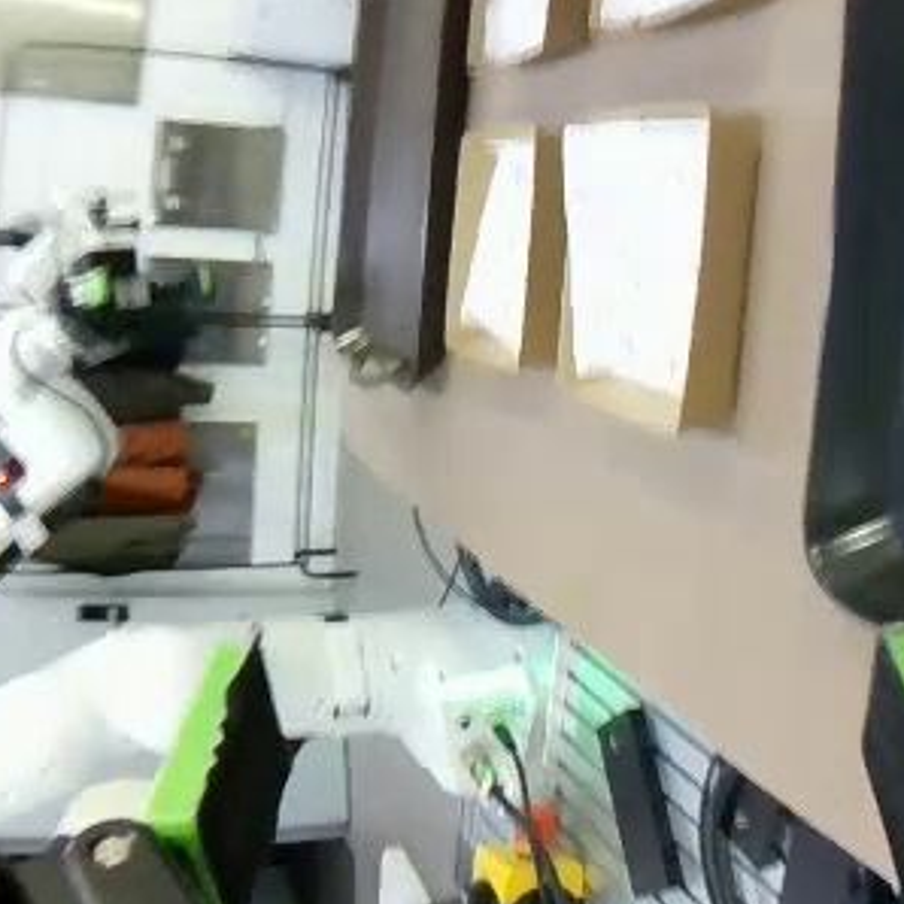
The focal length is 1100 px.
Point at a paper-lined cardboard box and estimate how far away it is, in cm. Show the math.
Pixel: (505, 283)
Edges: (499, 368), (519, 129)
Size in the image = √((519 - 499)² + (368 - 129)²) = 240 px
Physical size ≈ 15.1 cm
Distance = focal length × physical size / size in the image = 1100 × 15.1 / 240 = 69.2 cm
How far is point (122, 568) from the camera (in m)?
3.956
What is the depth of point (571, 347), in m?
0.599
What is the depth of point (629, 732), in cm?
83.3
